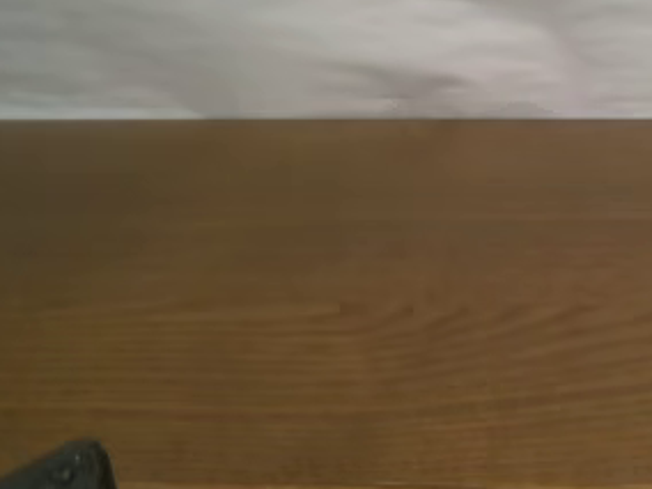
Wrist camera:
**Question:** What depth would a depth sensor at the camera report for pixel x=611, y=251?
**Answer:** 435 millimetres

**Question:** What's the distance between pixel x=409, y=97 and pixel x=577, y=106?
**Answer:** 144 millimetres

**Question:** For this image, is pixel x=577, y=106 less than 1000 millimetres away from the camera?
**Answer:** Yes

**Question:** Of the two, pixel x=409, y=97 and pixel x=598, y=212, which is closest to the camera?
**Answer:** Pixel x=598, y=212

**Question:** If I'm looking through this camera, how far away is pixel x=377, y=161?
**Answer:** 578 millimetres

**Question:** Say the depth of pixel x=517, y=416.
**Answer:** 336 millimetres

